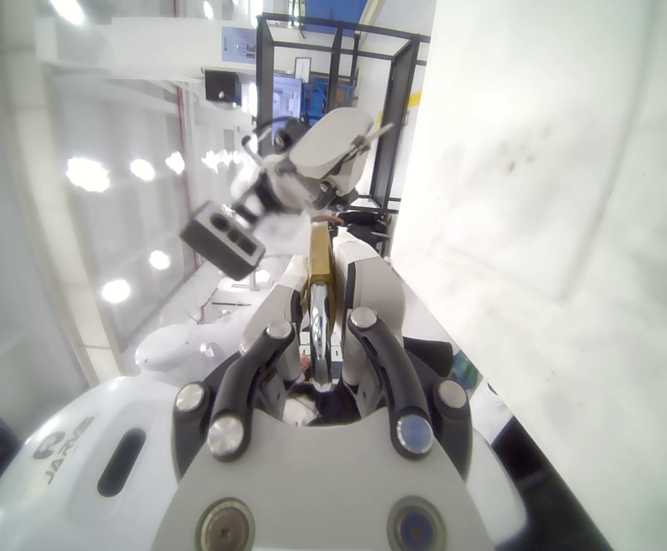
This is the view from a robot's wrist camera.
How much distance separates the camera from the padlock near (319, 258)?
0.110 metres
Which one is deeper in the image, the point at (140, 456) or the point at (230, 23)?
The point at (230, 23)
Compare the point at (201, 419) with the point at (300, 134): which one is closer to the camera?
The point at (201, 419)
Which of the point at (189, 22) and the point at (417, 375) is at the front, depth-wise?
The point at (417, 375)
